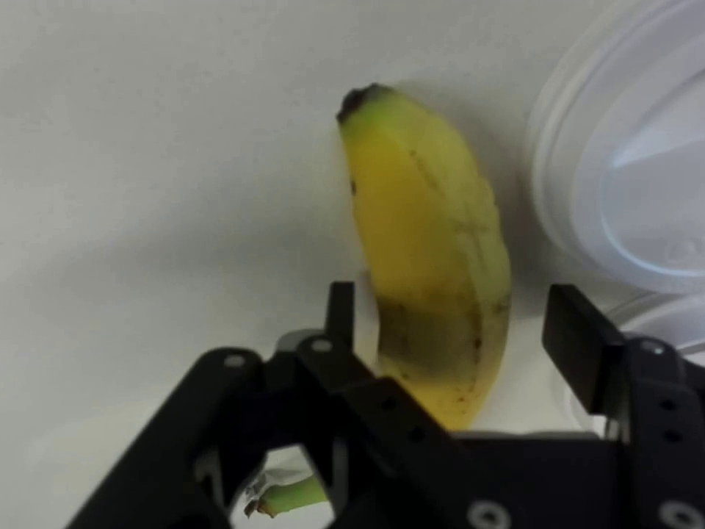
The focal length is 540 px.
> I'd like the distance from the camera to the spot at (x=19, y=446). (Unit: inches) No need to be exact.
It's roughly 9 inches from the lens.
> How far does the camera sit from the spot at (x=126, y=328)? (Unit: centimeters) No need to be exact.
The spot at (x=126, y=328) sits about 19 centimeters away.
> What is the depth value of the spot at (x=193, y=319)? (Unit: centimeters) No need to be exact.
About 18 centimeters from the camera.
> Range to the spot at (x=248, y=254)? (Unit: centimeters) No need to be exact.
Roughly 17 centimeters.
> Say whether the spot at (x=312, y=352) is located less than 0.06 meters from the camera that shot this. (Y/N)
N
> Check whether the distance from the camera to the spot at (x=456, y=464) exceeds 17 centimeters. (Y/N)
N
